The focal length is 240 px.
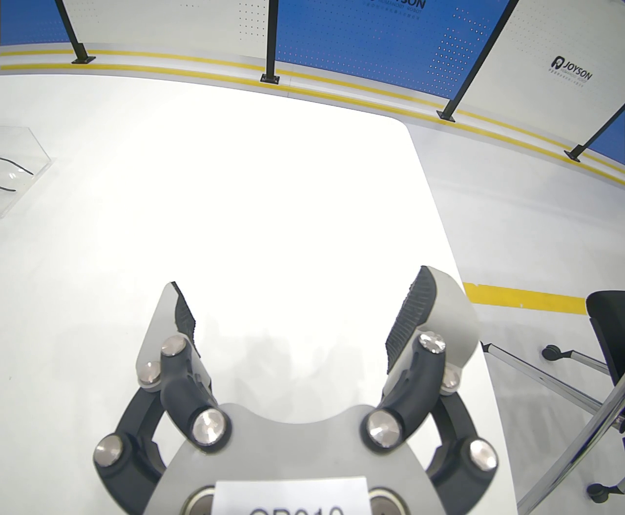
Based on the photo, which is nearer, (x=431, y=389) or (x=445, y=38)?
(x=431, y=389)

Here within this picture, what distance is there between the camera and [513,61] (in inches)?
61.24

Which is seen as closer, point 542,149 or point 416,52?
point 416,52

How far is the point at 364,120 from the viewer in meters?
0.401

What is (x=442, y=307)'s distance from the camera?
7.7 centimetres

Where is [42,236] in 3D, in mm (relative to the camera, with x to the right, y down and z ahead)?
(-236, -17, 206)

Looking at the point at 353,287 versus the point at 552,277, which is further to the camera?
the point at 552,277

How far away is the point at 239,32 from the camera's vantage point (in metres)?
1.536

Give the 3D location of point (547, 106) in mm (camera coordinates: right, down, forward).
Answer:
(2109, -1275, 1779)

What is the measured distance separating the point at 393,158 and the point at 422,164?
1434 millimetres

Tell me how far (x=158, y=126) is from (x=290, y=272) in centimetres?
28.2

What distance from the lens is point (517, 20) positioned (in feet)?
4.406

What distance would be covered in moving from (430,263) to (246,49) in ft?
6.873

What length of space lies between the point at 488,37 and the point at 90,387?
97.69 inches

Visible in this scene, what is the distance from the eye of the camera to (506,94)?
5.816 ft

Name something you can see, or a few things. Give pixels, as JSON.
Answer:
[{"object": "clear tray", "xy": [40, 153]}]

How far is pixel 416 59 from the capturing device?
1598 mm

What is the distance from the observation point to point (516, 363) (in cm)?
65.3
